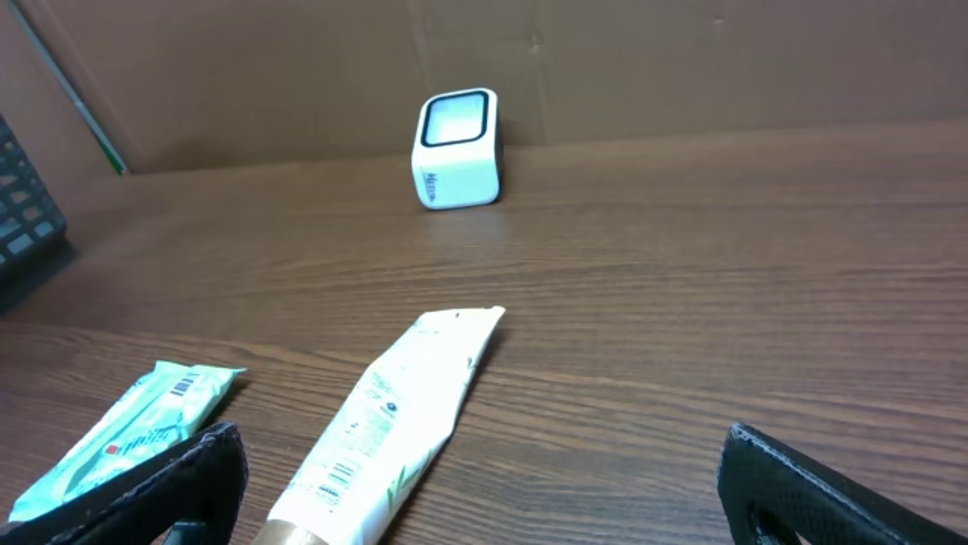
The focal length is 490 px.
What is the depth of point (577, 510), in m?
0.25
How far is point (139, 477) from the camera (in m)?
0.07
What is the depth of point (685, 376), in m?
0.30
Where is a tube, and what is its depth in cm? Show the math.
Pixel: (387, 432)
Endpoints: (345, 403), (430, 461)
Size in pixels = √((430 − 345)² + (461 − 403)²) = 103 px
True size ≈ 5.9 cm
Depth = focal length × true size / size in pixels = 490 × 5.9 / 103 = 28.1 cm
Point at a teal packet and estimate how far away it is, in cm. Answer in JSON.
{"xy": [162, 407], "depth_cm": 33.2}
